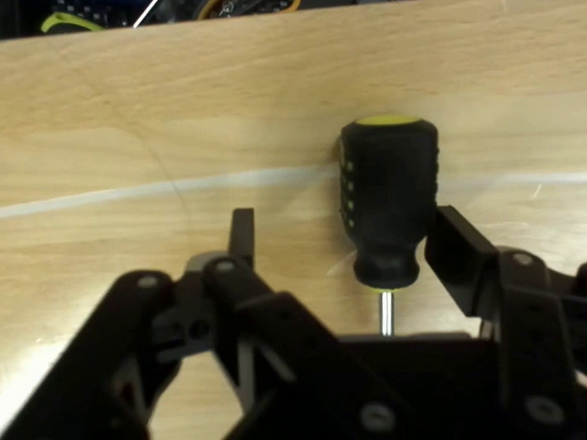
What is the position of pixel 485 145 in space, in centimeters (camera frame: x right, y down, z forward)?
(8.0, -3.1, 19.0)

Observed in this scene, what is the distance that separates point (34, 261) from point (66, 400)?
154 mm

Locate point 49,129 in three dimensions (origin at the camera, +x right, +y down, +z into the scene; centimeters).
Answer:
(-10.3, -3.8, 18.7)

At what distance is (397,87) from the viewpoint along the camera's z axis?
183 millimetres

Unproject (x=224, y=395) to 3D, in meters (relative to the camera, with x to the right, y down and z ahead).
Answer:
(-0.035, 0.091, 0.229)

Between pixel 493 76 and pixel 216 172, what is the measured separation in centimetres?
11.9

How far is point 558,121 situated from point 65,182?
209 mm

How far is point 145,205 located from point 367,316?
11.5 cm

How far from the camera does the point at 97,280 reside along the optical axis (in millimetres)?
209

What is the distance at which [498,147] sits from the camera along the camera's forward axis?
19.0 cm

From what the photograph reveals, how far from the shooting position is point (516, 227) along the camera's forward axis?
0.20m

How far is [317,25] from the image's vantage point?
6.93 inches

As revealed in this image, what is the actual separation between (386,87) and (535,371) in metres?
0.13

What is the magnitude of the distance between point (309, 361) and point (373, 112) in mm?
131

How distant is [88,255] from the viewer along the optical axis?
0.20 metres

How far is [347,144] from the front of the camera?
0.537ft

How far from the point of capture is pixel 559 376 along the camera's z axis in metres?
0.08

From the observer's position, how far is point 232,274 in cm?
11.4
